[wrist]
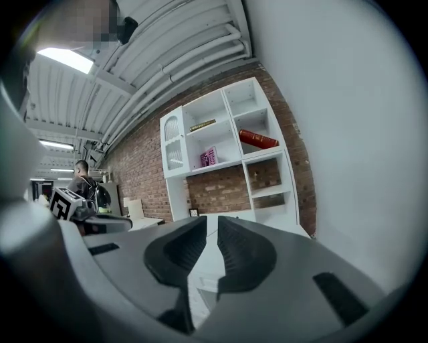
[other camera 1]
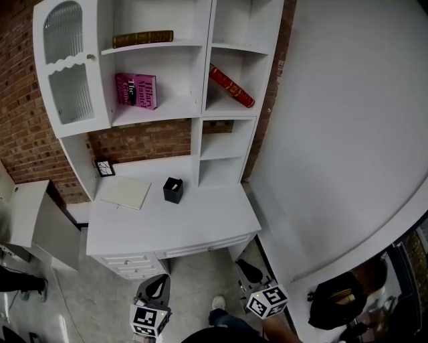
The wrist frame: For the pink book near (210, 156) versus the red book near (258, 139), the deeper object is the pink book.
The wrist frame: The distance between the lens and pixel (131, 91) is 113.4 centimetres.
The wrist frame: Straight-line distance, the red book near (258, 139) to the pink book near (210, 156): 41.4 centimetres.
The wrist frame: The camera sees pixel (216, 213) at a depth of 95.9 centimetres.
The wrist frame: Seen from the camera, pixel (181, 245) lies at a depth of 6.6 centimetres.
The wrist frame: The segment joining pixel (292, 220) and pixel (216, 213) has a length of 66.4 centimetres.
